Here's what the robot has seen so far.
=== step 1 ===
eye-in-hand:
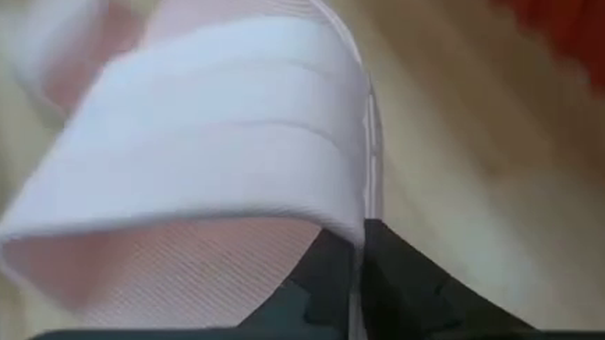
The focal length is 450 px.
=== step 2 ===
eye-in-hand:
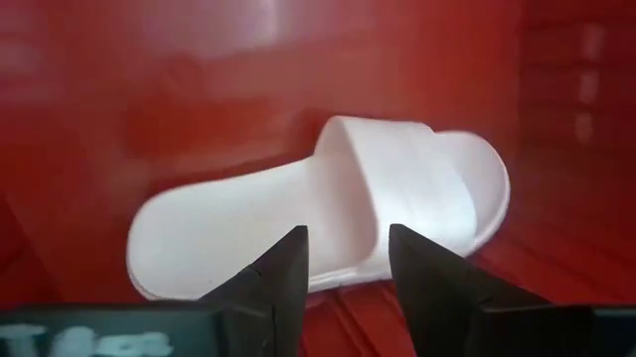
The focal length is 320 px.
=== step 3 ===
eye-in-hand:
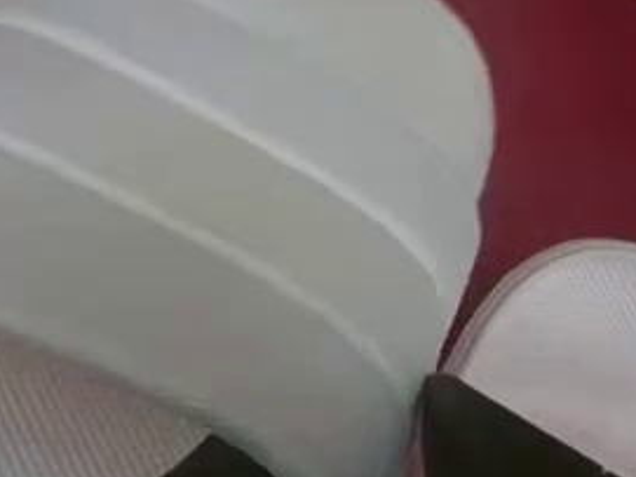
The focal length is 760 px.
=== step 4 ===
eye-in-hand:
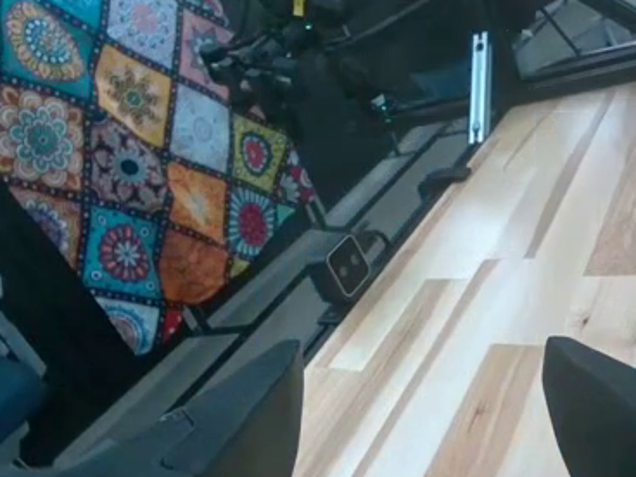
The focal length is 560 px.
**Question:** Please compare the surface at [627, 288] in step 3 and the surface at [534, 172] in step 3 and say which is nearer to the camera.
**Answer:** The surface at [627, 288] in step 3 is the nearer one.

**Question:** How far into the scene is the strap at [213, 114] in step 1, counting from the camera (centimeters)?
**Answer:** The depth is 12 cm.

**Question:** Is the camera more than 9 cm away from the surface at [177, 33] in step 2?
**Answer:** yes

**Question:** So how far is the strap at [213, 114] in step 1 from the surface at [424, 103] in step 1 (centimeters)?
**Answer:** They're about 21 cm apart.

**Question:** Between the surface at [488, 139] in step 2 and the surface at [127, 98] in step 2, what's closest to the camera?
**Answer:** Looks like the surface at [127, 98] in step 2.

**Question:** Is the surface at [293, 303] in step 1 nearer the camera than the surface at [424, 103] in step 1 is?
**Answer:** yes

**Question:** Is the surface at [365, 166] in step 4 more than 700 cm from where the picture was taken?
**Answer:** no

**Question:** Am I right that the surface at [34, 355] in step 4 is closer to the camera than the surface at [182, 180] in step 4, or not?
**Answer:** yes

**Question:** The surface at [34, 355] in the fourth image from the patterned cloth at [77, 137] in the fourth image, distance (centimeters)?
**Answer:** It's about 84 cm.

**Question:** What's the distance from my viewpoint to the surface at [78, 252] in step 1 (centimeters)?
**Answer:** Maybe 14 cm.

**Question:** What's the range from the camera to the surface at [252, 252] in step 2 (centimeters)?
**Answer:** The camera is 19 cm from the surface at [252, 252] in step 2.

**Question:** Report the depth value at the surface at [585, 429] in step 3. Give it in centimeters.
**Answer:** The depth is 17 cm.

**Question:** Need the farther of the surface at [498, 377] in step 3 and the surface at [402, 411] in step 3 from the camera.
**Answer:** the surface at [498, 377] in step 3

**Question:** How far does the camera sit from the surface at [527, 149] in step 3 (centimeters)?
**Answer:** Estimated at 22 cm.

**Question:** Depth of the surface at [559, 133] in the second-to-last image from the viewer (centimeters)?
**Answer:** I'd estimate 22 cm.

